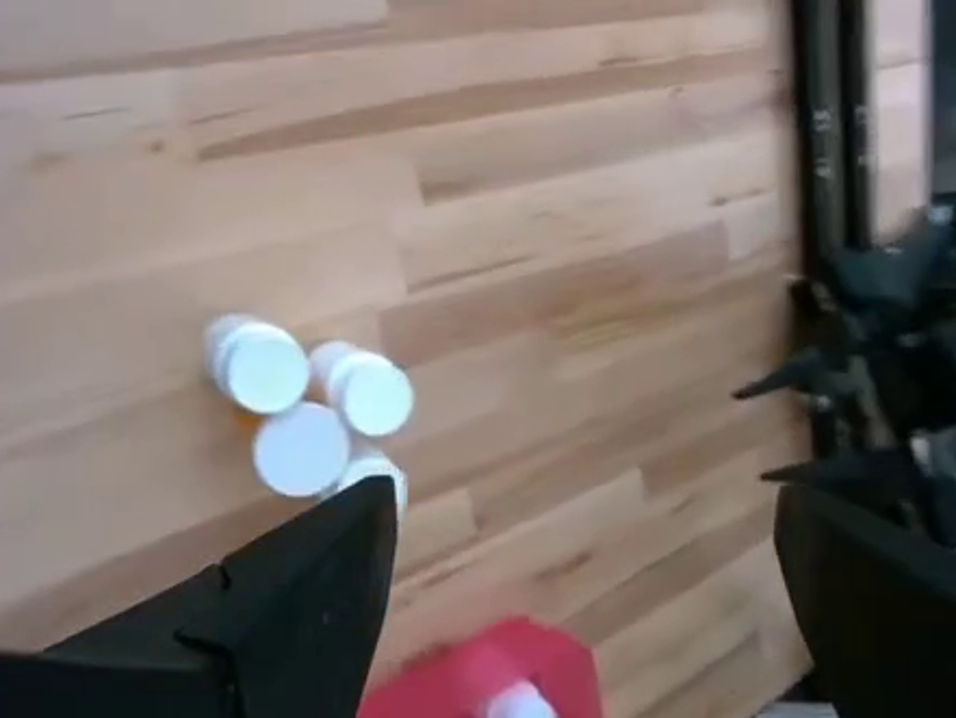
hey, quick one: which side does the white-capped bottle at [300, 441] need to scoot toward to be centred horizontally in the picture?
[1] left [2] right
2
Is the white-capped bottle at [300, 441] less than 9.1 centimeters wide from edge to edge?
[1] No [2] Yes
2
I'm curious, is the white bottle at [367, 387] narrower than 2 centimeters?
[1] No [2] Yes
1
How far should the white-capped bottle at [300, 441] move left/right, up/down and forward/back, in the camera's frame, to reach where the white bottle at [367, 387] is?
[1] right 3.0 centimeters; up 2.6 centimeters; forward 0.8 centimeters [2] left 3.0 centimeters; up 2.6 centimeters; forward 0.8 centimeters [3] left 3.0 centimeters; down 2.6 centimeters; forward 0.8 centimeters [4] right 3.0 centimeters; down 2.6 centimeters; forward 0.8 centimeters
1
